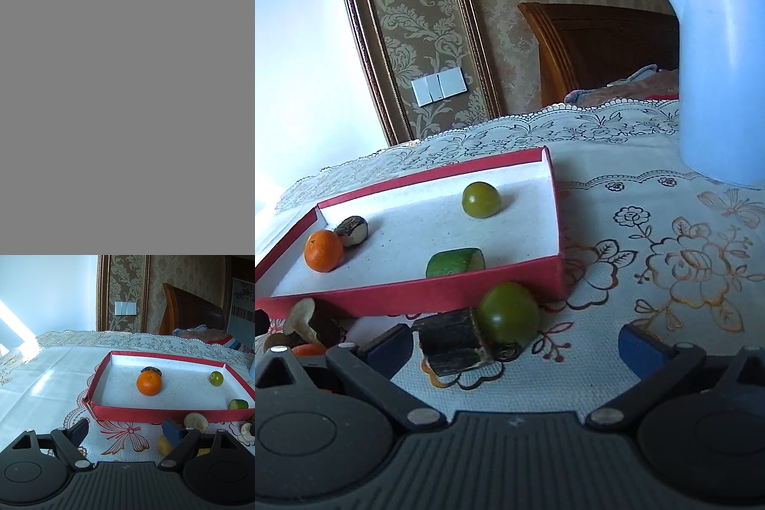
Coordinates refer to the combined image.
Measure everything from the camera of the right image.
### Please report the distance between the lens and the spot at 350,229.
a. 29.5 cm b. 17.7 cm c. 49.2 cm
a

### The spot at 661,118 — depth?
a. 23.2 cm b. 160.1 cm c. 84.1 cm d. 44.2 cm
d

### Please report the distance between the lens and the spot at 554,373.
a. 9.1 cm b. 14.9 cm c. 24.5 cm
b

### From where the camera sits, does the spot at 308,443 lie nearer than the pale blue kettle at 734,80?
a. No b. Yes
b

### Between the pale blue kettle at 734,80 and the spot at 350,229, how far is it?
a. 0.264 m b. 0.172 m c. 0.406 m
c

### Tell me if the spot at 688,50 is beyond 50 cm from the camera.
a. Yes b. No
b

